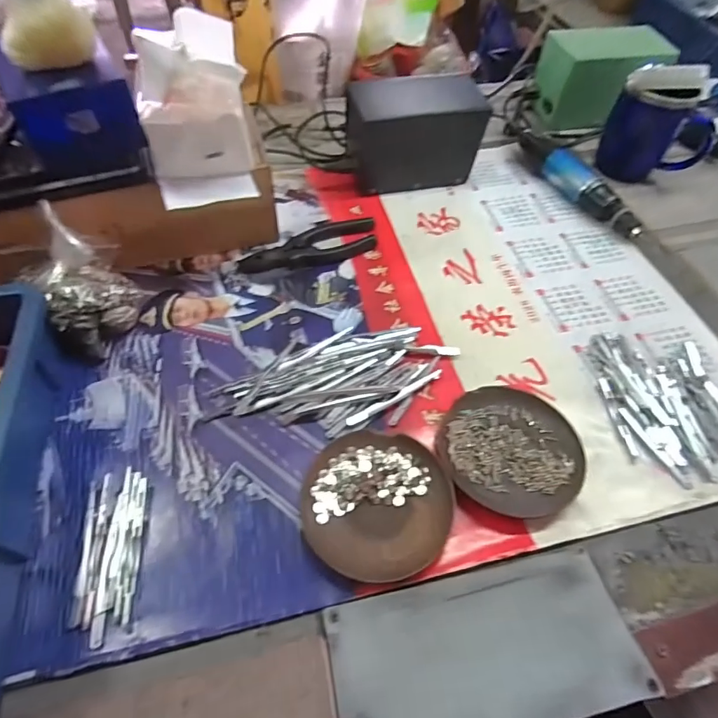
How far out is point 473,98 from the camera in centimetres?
56.0

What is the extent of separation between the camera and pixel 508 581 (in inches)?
12.97

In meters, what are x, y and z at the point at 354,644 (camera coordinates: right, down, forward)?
(-0.003, 0.186, 0.301)

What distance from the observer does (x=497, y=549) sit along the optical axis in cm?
34.4

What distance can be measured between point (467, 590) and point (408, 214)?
437mm

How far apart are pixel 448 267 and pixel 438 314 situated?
0.07 meters

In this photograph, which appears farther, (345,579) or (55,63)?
(55,63)

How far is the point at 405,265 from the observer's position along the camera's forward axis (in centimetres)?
53.2

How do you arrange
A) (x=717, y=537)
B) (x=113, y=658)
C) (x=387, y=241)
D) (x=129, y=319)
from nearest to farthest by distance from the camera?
(x=113, y=658)
(x=717, y=537)
(x=129, y=319)
(x=387, y=241)

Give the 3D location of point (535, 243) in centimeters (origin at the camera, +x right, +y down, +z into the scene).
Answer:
(21.7, -14.1, 56.5)

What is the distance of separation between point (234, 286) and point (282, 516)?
26.1cm

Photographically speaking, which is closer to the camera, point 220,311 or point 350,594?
point 350,594

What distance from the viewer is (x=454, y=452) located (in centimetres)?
38.2

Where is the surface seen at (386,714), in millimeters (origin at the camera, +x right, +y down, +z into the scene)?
(17, 217, 282)

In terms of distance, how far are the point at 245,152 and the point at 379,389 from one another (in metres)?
0.26

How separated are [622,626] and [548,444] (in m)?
0.14

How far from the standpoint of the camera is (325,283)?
51.3 cm

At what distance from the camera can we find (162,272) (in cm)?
51.6

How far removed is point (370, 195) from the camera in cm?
61.1

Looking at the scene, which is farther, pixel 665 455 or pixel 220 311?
pixel 220 311

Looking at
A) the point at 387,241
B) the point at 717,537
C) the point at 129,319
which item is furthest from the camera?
the point at 387,241

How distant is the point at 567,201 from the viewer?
0.60 m

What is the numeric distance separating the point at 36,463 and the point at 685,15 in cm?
121.6
